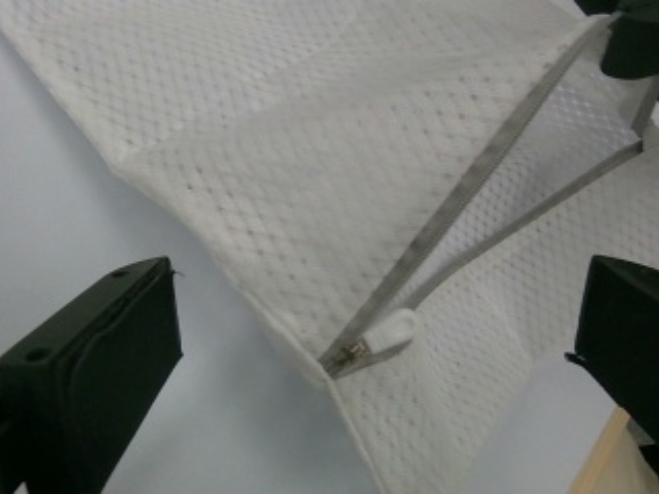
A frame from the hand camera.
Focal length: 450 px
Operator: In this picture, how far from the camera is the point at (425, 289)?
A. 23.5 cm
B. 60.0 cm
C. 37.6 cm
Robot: A.
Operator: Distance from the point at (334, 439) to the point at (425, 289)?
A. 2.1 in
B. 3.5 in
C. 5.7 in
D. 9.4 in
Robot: B.
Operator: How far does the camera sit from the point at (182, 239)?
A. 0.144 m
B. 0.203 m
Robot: B.
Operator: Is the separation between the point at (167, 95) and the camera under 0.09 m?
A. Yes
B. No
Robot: B.
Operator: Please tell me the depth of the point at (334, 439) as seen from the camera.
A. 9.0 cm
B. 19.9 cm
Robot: B.
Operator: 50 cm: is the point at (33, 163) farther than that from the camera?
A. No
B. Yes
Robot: A.
